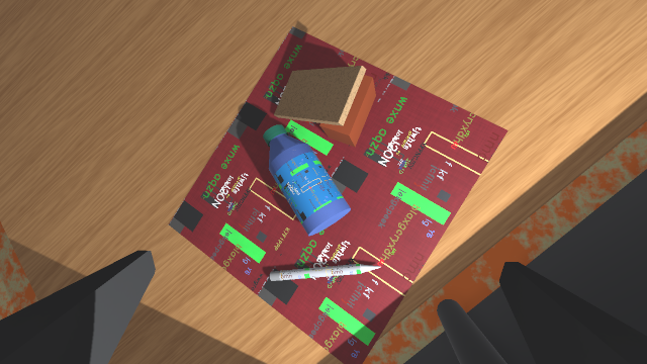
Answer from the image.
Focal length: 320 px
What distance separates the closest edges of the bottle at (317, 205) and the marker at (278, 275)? roughly 42 mm
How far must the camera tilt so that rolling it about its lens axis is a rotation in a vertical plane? roughly 75°
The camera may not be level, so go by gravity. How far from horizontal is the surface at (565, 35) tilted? roughly 0°
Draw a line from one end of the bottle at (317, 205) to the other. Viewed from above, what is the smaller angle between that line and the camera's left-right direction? roughly 57°
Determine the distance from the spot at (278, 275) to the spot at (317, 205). roughly 115 mm
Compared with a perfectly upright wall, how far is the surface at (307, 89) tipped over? roughly 56°
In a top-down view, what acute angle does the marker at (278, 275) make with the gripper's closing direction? roughly 8°
